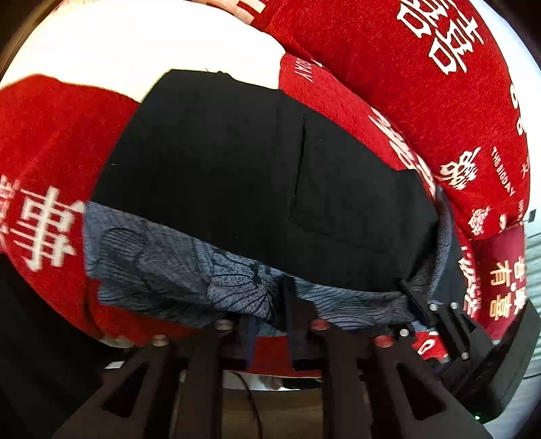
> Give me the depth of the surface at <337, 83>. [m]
0.357
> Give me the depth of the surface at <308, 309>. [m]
0.095
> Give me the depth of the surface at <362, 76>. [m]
0.343
